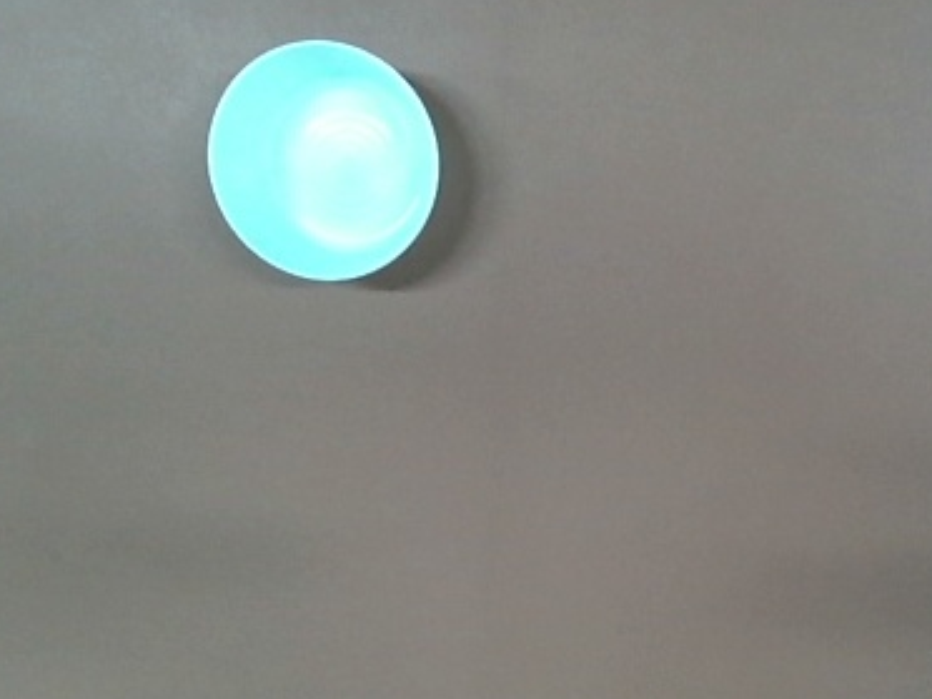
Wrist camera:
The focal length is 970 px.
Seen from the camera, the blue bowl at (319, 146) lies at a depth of 52.4 cm.
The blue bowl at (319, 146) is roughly 11.6 cm across.
